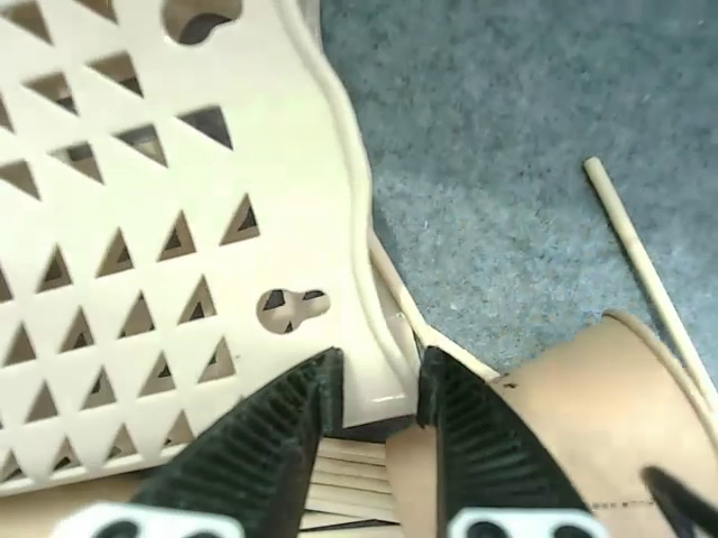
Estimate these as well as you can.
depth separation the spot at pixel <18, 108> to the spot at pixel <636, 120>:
53 millimeters
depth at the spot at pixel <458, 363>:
125 millimeters
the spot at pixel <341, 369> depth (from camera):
127 millimeters
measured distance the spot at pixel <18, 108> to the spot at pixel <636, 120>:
192 millimeters
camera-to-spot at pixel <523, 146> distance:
184 millimeters
